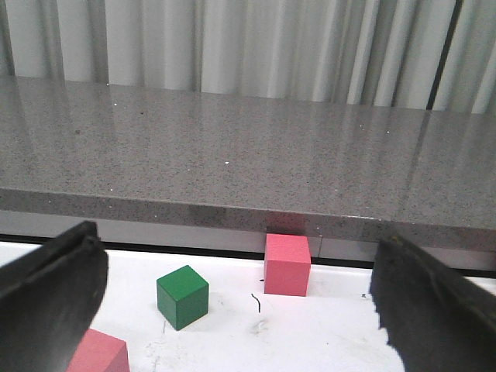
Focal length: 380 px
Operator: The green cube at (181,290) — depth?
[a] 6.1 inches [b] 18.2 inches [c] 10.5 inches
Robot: [b]
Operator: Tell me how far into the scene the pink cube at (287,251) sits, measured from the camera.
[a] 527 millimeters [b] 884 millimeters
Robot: [a]
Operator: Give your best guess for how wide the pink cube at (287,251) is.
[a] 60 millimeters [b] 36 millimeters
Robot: [a]
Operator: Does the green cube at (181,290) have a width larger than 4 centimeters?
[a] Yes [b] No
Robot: [a]
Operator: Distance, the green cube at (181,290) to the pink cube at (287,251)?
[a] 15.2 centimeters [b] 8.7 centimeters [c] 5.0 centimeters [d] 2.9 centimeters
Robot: [a]
